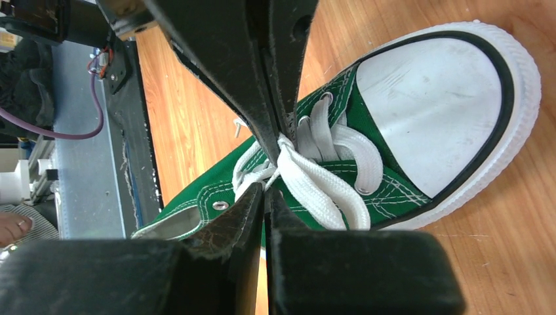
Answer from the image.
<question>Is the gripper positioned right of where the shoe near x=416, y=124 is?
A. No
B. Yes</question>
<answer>A.</answer>
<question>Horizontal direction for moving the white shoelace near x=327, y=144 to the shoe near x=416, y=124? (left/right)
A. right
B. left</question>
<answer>A.</answer>
